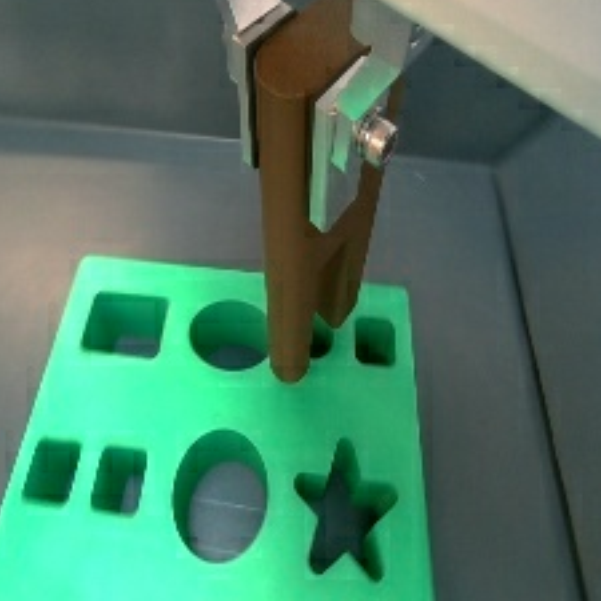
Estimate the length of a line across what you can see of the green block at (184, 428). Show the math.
Physical size ~ 23.1 cm
Opposite edges: (28, 428), (418, 428)
Size in the image = 418 - 28 = 390 px
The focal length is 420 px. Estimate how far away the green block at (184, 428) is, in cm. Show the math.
Distance = focal length * physical size / size in the image = 420 * 23.1 / 390 = 24.9 cm
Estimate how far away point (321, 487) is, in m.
0.246
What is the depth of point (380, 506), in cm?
25.0
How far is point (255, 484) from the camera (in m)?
0.278
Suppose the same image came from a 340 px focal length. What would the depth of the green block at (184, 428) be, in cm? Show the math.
Distance = focal length * physical size / size in the image = 340 * 23.1 / 390 = 20.1 cm
